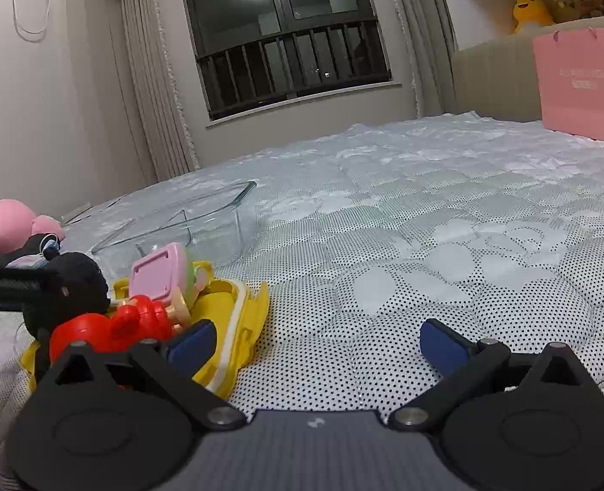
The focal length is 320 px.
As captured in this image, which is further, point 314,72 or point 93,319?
point 314,72

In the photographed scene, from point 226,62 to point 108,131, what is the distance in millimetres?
985

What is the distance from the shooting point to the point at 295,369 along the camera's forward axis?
15.6 cm

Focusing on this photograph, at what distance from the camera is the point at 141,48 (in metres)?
1.81

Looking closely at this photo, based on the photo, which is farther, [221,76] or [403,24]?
[221,76]

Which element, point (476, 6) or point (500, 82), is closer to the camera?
point (500, 82)

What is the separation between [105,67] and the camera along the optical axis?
5.316 feet

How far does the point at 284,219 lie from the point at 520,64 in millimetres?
1040

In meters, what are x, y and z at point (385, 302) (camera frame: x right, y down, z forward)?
(0.050, 0.035, 0.186)

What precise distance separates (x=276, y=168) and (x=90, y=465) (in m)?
0.80

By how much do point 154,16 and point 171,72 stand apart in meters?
0.52

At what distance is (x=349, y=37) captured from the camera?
199.6cm

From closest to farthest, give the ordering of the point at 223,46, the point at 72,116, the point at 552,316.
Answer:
the point at 552,316
the point at 72,116
the point at 223,46

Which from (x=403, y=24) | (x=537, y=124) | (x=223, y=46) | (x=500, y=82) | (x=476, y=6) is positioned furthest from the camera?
(x=223, y=46)

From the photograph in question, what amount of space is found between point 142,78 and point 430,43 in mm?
2079

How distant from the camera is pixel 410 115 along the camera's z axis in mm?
2090

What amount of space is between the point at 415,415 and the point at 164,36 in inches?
104.33

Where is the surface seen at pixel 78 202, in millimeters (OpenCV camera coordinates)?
(-1160, -223, 1341)

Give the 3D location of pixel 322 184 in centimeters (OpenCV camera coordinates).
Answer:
(3.3, -9.9, 51.1)

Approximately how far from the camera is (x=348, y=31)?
197.9 centimetres

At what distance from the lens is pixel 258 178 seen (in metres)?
0.72

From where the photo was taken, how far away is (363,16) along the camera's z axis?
188.2cm

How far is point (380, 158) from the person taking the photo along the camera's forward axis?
0.60 metres
